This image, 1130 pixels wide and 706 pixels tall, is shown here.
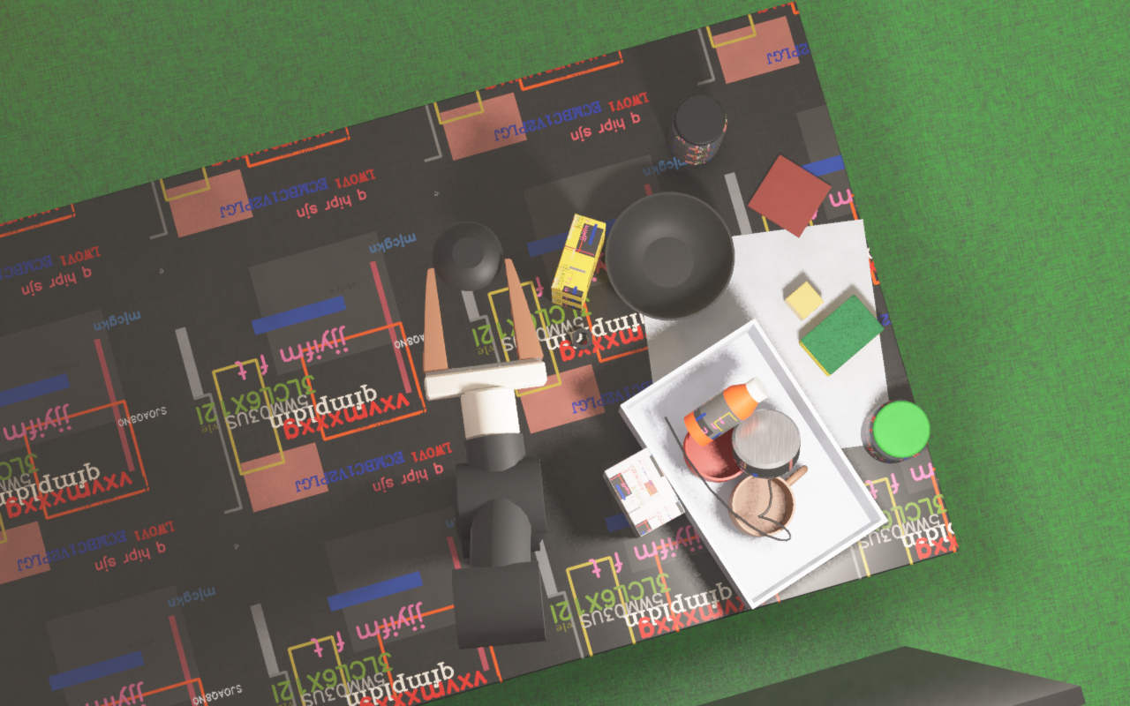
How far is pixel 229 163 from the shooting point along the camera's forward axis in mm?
3209

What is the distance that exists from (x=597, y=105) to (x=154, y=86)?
3.901 ft

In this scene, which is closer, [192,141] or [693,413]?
[693,413]

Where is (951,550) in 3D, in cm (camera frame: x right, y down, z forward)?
(49.7, 25.4, 316.4)

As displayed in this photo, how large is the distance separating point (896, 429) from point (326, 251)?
770 mm

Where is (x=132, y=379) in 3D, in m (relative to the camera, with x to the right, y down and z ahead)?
(-0.559, 0.034, 3.184)

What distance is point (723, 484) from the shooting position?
124.71 inches

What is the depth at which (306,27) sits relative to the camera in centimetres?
415.2

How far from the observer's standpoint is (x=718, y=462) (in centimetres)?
316.6

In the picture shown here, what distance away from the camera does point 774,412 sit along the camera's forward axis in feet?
10.069

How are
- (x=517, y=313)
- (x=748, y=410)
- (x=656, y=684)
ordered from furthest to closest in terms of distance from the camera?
(x=656, y=684) > (x=748, y=410) > (x=517, y=313)

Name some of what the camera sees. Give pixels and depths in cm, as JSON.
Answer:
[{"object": "sponge", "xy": [840, 335], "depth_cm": 315.0}, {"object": "nut", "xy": [576, 334], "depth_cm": 317.5}]

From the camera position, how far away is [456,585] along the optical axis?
2.672 meters

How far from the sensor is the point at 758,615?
4064mm

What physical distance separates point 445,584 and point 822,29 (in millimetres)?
1427

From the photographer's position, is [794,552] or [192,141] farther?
[192,141]

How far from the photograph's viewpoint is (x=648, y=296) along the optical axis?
3.180 m

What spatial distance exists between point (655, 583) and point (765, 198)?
520mm
